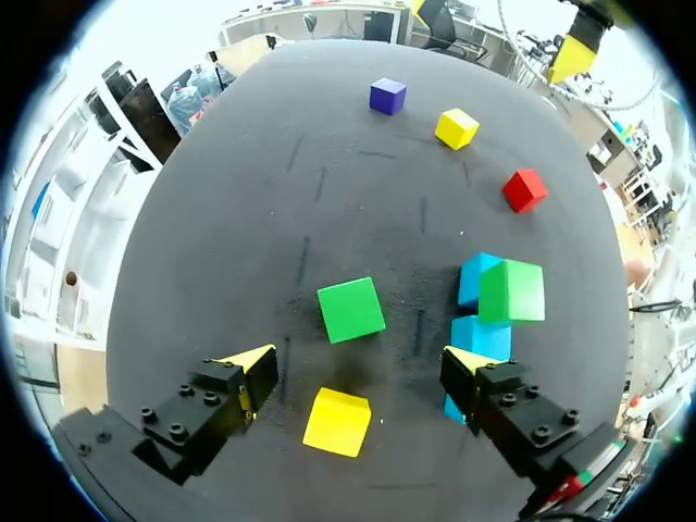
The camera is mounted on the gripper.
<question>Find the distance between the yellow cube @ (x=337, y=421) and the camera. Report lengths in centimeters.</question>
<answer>About 9.7 centimeters.</answer>
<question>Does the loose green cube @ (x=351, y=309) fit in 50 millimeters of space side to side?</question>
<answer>Yes.</answer>
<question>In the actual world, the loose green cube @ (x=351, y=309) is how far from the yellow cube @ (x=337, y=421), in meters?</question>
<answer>About 0.061 meters.</answer>
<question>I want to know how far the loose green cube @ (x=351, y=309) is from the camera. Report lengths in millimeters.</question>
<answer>About 118 millimeters.</answer>
